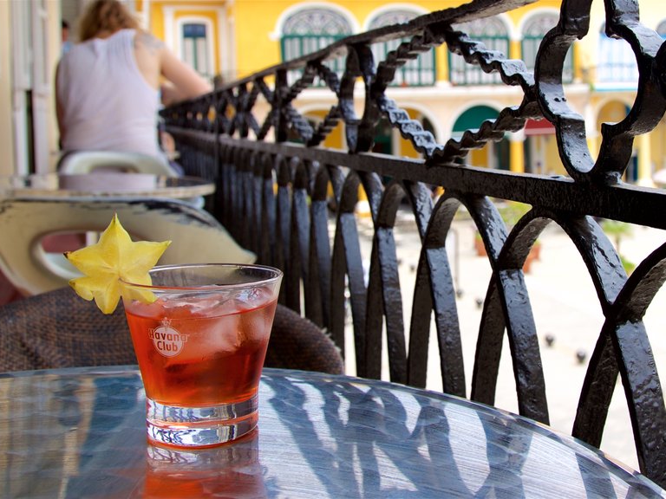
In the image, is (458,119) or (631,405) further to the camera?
(458,119)

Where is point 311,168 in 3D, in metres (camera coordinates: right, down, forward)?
(-0.04, -0.14, 1.51)

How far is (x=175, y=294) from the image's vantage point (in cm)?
53

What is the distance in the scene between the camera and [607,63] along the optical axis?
19721 mm

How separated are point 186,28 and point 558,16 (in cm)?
1955

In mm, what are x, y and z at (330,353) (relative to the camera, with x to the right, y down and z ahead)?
(-2, 124, 1031)

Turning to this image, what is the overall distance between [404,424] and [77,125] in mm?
2548

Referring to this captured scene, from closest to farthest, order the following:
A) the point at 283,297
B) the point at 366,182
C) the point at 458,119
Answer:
the point at 366,182
the point at 283,297
the point at 458,119

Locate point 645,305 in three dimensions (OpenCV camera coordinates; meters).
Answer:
(0.22, 0.04, 0.59)

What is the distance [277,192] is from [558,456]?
4.50ft

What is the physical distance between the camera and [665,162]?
23.3m

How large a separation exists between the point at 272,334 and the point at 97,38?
6.97 ft

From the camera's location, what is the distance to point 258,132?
2026 mm

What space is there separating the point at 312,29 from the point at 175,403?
62.0 ft

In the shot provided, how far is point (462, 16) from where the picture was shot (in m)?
0.80

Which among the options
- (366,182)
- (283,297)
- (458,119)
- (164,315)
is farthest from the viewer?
(458,119)

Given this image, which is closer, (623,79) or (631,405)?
(631,405)

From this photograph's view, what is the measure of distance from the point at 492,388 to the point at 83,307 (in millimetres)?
483

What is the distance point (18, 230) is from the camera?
172 centimetres

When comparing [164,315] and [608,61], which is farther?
[608,61]

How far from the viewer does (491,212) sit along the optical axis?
0.81 m

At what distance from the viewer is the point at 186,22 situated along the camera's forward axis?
63.2ft

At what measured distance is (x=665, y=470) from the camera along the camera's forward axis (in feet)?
1.97
